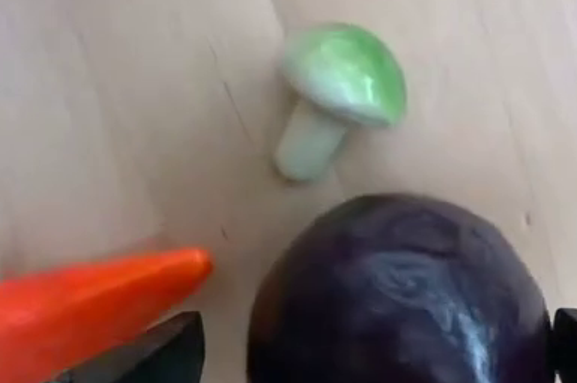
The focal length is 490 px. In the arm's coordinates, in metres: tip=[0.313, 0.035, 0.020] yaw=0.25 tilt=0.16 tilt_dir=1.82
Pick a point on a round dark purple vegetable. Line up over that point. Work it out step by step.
Round dark purple vegetable: pixel (402, 373)
Where the gripper would land: (374, 339)
Offset right in the picture ≈ 0.001 m
Offset up in the picture ≈ 0.006 m, after correcting for the viewing angle (in raw pixels, the point is below the landing spot)
Picture right, in the arm's axes = (cos(yaw), sin(yaw)) = (cos(0.25), sin(0.25)) = (0.969, 0.247)
Picture up, in the arm's axes = (-sin(yaw), cos(yaw)) = (-0.247, 0.969)
Move = offset right · picture right + offset up · picture up = 0.001 · (0.969, 0.247) + 0.006 · (-0.247, 0.969) = (-0.001, 0.006) m
Goal = tip + move = (0.313, 0.035) + (-0.001, 0.006) = (0.312, 0.041) m
Length of the move = √((-0.001)² + 0.006²) = 0.006 m
Lined up to begin with (within 0.02 m)? 0.006 < 0.02, so yes
